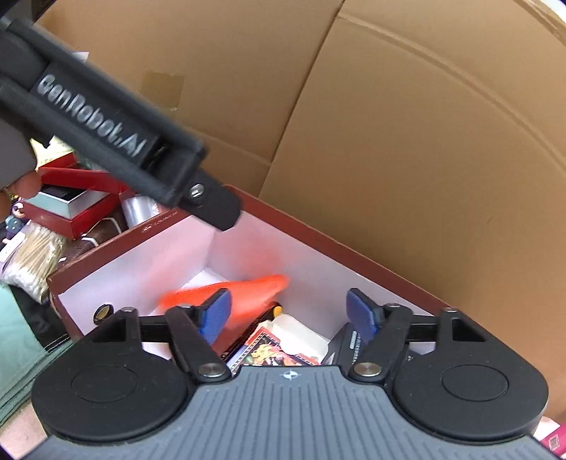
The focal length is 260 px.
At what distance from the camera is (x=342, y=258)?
23.4 cm

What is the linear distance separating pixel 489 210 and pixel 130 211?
0.34 meters

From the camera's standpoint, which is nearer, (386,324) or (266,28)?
(386,324)

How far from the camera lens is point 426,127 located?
0.19 meters

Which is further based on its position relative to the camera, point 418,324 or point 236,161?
point 236,161

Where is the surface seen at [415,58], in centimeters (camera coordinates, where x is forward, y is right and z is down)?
(17.2, 10.7, -14.9)

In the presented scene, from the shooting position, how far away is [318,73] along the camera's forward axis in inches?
8.06

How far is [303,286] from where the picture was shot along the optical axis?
0.849 feet

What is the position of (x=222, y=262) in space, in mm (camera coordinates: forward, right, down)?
(284, -76, 33)

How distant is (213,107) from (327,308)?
0.785 ft

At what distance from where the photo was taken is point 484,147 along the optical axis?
0.591 feet

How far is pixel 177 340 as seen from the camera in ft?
0.23

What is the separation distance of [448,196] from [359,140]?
9.7cm

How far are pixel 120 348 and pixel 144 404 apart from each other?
2.5 cm

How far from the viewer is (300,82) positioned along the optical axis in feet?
0.70

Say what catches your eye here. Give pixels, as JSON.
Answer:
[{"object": "brush", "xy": [248, 288]}]

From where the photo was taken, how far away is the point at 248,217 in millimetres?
249

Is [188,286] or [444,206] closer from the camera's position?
[444,206]
